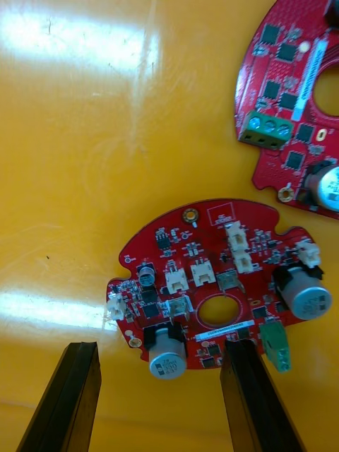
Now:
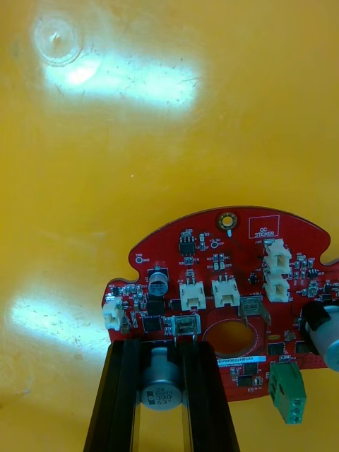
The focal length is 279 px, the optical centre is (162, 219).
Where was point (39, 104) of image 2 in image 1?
out of view
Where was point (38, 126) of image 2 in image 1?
out of view
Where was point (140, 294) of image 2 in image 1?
moved
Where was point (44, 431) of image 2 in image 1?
out of view
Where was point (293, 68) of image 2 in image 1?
out of view
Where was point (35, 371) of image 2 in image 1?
out of view
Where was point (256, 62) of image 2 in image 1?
out of view
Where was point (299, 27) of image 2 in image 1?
out of view
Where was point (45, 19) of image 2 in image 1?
out of view
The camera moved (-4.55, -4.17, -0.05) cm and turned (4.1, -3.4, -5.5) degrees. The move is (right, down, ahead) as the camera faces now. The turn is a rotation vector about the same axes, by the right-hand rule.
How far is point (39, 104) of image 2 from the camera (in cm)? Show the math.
Same point in image 1: out of view, so can't triangulate
Depth by eye ≈ 11.1 cm
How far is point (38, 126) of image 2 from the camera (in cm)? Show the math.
Same point in image 1: out of view, so can't triangulate
Depth by eye ≈ 11.3 cm
